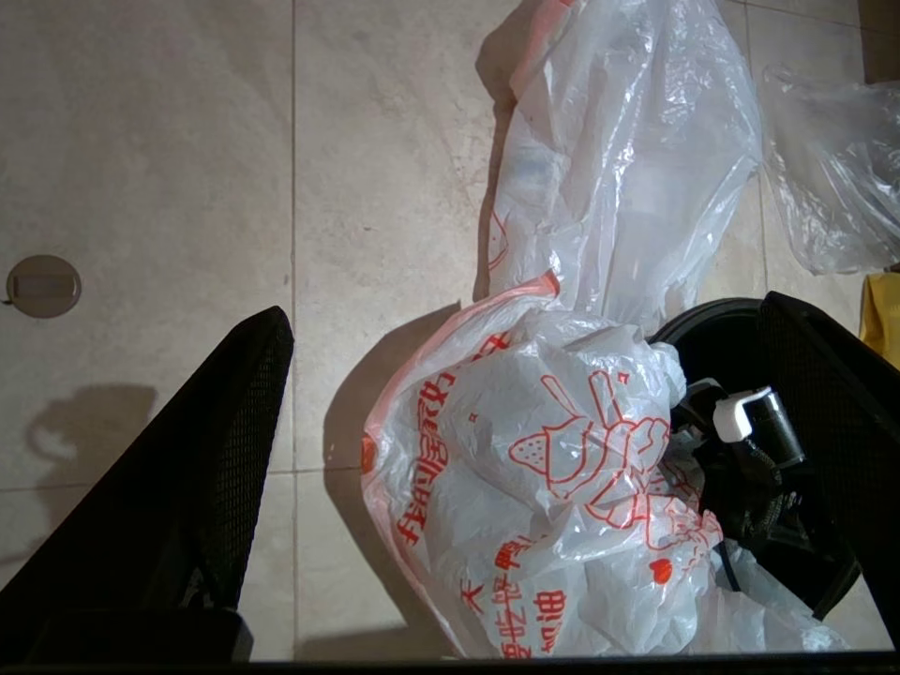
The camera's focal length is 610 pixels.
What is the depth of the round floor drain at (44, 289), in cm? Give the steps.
True size ≈ 5.7 cm
Edge pixels: (44, 255), (44, 317)
Apparent size = 317 - 255 = 62 px
Distance = focal length · true size / apparent size = 610 · 5.7 / 62 = 56.1 cm
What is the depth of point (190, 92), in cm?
60.9
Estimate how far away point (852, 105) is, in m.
0.807
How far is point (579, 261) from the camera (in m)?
0.616
